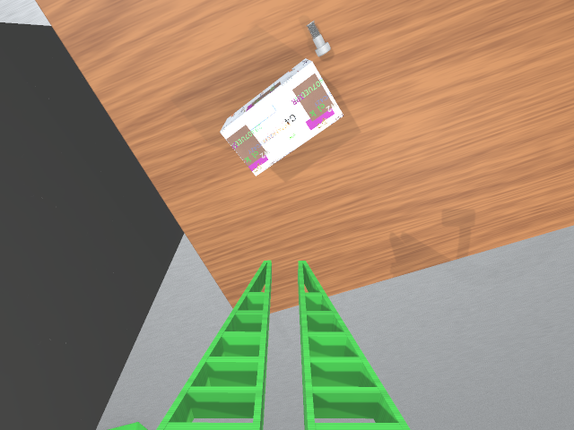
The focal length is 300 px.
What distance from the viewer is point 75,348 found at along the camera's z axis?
572mm

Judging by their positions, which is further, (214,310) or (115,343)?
(214,310)

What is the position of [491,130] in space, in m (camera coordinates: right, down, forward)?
(0.309, -0.128, 0.459)

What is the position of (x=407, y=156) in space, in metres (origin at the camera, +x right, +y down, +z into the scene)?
(0.189, -0.092, 0.473)

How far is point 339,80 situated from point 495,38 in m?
0.208

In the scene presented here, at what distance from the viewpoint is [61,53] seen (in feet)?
2.619

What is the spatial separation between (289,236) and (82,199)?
0.516 metres

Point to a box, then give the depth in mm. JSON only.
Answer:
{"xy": [282, 117], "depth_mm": 361}

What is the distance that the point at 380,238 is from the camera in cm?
55.0

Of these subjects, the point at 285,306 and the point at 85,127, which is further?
the point at 85,127

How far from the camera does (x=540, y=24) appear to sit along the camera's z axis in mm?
392

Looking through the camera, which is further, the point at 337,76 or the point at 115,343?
the point at 115,343

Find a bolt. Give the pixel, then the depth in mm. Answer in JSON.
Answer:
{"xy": [318, 39], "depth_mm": 376}

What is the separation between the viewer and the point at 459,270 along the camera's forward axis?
5.017ft

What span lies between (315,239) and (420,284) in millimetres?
1245

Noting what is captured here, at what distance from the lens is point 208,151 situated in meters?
0.455

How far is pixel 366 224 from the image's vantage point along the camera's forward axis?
20.98 inches

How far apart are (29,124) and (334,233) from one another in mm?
668

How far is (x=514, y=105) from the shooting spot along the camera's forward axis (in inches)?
17.39
